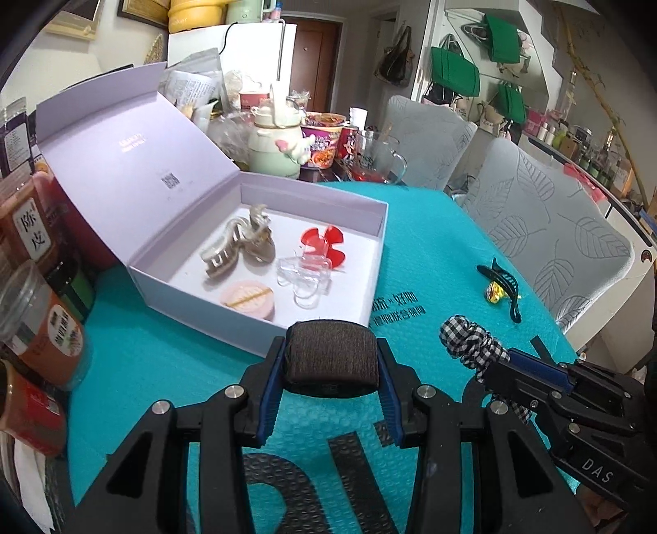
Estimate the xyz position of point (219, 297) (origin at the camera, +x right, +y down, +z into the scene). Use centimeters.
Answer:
(-10.3, 1.9, 22.6)

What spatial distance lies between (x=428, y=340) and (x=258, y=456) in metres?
0.19

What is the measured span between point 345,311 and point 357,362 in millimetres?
160

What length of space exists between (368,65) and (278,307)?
126.44 inches

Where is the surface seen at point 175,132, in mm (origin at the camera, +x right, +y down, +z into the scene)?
(-211, -202, 261)

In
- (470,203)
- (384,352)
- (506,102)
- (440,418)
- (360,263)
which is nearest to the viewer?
(440,418)

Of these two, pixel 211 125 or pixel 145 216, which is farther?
pixel 211 125

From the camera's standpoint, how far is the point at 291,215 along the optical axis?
1.181 feet

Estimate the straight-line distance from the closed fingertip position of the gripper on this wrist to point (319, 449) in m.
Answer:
0.10

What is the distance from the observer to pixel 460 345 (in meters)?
0.13

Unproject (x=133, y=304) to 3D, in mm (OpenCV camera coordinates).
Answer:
(-217, 30, 221)

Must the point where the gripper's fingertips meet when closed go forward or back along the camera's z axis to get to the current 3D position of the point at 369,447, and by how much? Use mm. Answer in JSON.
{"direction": "forward", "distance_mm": 32}

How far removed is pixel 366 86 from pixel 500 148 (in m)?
2.74

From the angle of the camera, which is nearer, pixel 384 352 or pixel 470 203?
pixel 384 352

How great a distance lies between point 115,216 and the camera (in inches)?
7.12

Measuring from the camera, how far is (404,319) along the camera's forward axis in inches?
10.14

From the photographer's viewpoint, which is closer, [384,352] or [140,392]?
[384,352]

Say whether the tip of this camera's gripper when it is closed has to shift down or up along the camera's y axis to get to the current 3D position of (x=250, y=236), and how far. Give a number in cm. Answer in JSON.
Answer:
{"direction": "up", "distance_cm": 8.0}

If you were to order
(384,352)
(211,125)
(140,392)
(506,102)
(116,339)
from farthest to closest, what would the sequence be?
(506,102) > (211,125) > (116,339) > (140,392) > (384,352)

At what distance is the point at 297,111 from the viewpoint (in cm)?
36.3

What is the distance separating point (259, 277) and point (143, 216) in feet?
0.48

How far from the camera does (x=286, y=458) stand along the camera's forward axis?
5.93 inches

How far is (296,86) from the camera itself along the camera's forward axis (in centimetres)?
293.9

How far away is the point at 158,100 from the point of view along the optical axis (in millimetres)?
248

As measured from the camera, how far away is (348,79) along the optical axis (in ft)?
8.58

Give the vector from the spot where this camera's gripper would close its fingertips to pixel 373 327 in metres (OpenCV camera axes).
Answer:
(0.047, 0.015, 0.117)

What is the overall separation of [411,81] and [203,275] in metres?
2.09
